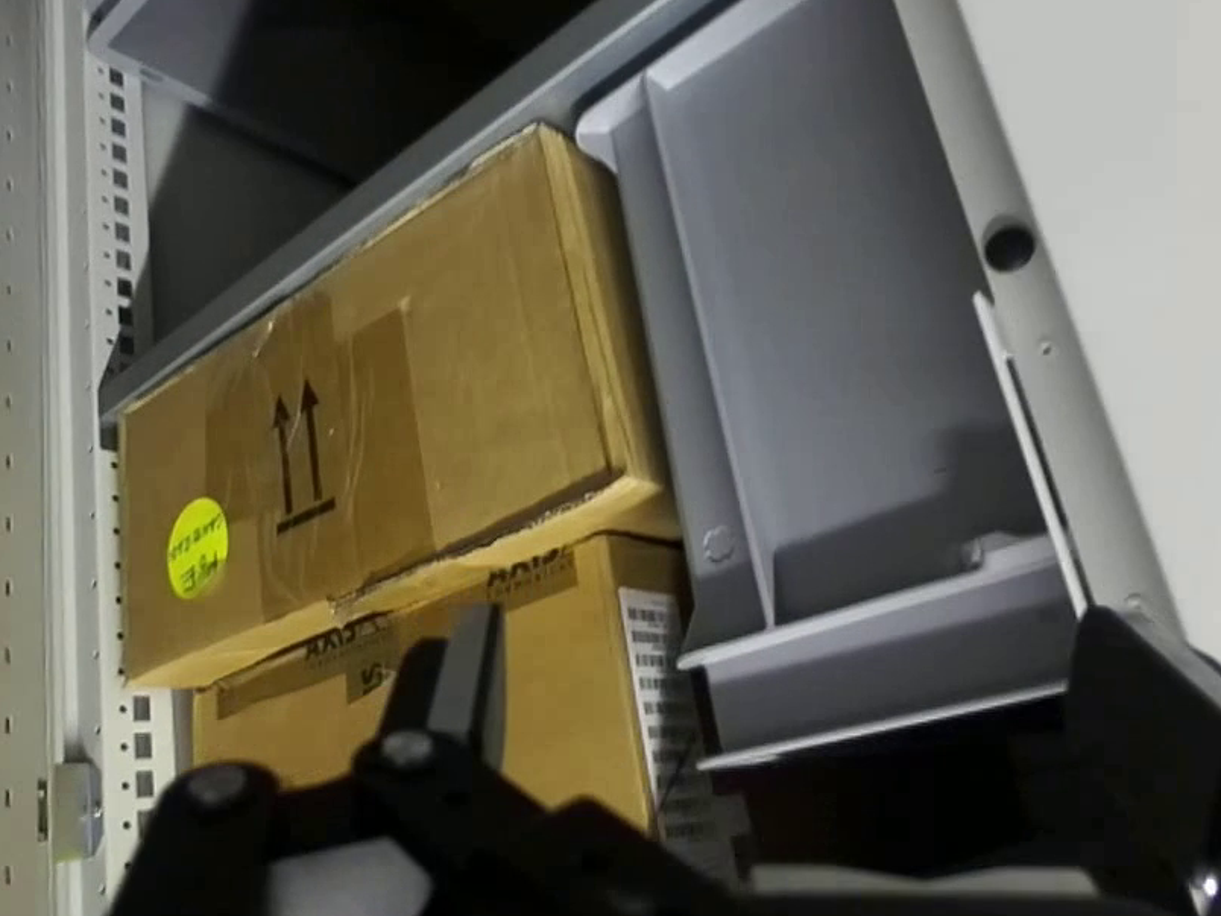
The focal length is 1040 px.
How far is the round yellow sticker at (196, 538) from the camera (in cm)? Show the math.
Physical size ≈ 6.2 cm
Edges: (196, 499), (196, 597)
Size in pixels = 597 - 499 = 98 px
Depth = focal length × physical size / size in pixels = 1040 × 6.2 / 98 = 65.8 cm
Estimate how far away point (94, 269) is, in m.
0.77
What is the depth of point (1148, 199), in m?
0.28
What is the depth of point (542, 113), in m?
0.51
